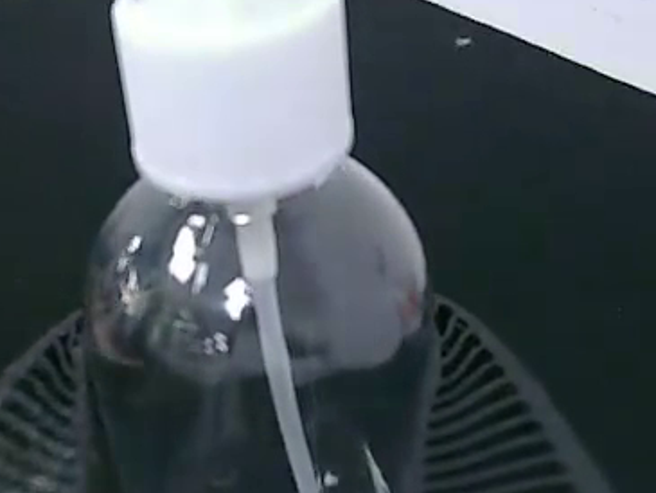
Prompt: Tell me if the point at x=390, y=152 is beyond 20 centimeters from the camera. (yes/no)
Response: yes

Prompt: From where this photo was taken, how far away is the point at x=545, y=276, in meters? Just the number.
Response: 0.24

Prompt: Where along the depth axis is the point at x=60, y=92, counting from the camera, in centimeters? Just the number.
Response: 30

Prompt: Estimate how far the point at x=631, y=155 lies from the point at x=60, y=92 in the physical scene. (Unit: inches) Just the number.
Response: 8

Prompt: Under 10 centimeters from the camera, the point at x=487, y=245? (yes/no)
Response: no

